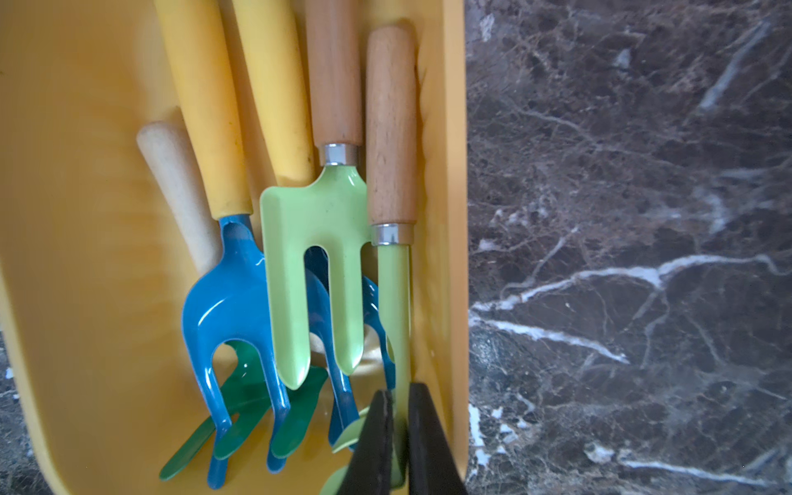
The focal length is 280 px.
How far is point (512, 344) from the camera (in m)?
0.159
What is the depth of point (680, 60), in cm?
13.4
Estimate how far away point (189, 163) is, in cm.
13.0
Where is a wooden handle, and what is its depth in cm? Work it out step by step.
Position in the image: (392, 138)
Edges: (366, 125), (415, 125)
Size in pixels = 415 - 366 = 49 px
Actual size ≈ 2.0 cm
Distance from the camera = focal length * actual size / size in pixels = 280 * 2.0 / 49 = 11.4 cm
